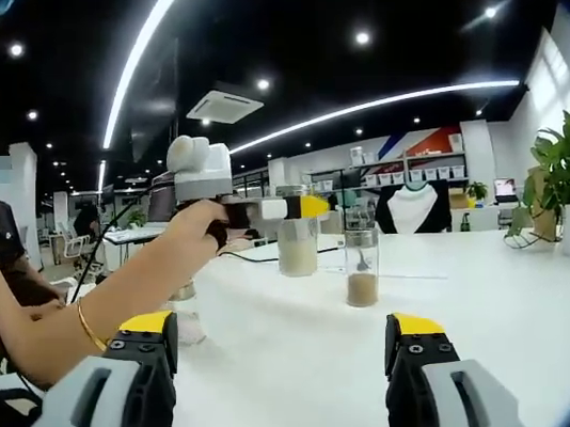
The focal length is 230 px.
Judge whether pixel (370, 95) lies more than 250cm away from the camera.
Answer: yes
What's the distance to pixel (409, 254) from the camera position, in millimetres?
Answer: 596mm
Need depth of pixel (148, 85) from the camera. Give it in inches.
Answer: 30.2in
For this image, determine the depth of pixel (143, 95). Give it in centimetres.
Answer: 81.5cm
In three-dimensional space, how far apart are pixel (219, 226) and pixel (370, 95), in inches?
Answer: 169.2in
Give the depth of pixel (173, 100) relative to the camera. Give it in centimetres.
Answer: 63.5cm
